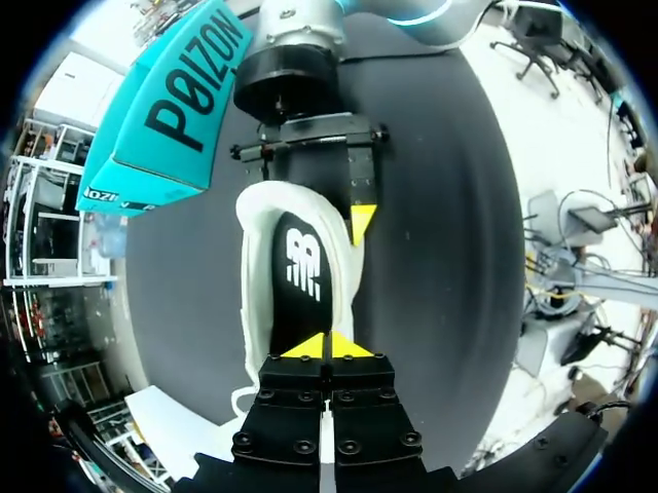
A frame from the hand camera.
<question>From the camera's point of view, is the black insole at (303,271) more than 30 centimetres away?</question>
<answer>No.</answer>
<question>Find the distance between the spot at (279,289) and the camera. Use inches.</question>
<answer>The spot at (279,289) sits about 7.5 inches away.</answer>
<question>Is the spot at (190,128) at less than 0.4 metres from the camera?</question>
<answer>Yes.</answer>
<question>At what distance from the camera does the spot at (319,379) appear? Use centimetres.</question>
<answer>I'd say 7.2 centimetres.</answer>
